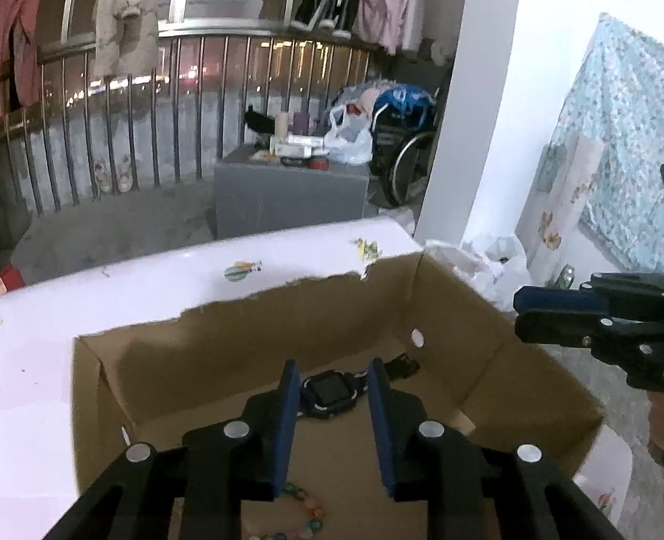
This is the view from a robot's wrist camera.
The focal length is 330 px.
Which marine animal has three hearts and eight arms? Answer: An octopus
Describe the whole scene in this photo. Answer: Dark gripper jaws reach over an open cardboard box that sits on a pale table and holds a black watch and a beaded bracelet. Behind the table is a balcony-like area with metal railings, hanging clothes and a grey block piled with assorted items. A light blue patterned cloth hangs on the right.
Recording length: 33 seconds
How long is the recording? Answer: The recording is 33 seconds long.
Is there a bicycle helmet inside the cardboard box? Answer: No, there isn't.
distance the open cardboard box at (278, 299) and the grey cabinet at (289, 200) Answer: around 94.3 cm
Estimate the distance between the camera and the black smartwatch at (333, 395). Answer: around 26.9 cm
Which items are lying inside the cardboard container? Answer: A black watch and a beaded bracelet
